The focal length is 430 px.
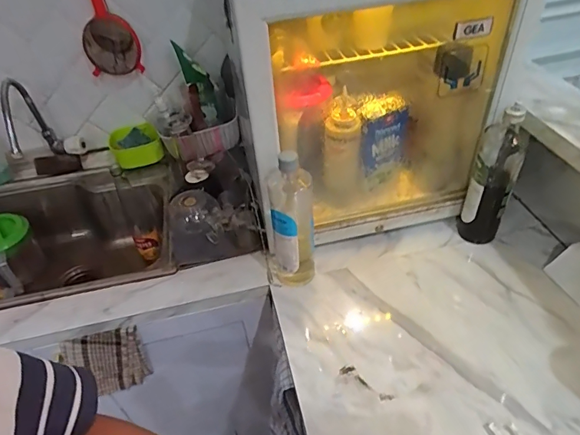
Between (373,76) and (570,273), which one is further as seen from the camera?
(373,76)

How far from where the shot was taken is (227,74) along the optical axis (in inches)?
42.62

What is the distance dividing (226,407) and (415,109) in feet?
2.670

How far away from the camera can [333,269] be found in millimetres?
816

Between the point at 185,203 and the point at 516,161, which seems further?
the point at 185,203

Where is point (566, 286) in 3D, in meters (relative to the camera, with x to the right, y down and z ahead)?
(0.473, 0.118, 0.729)

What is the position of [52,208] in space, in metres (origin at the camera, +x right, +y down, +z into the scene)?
(-0.627, -0.024, 1.124)

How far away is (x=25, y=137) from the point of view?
3.522 ft

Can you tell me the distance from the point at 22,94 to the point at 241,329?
77.6 cm

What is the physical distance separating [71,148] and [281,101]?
687mm

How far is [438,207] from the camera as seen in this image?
847 mm

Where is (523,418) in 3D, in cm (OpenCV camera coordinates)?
(32.7, 28.1, 59.4)

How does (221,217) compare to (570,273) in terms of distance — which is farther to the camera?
(221,217)

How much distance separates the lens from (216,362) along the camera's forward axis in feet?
3.097

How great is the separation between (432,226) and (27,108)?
1.011 metres

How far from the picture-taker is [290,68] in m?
0.708

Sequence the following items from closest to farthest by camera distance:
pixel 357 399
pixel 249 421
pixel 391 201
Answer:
pixel 357 399 < pixel 391 201 < pixel 249 421

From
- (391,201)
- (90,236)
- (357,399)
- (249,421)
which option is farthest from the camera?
(90,236)

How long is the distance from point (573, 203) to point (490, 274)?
19.8 centimetres

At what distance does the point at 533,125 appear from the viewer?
0.674m

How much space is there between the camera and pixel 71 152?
1.108 m

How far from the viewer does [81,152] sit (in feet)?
3.697

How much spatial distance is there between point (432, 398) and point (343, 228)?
335mm
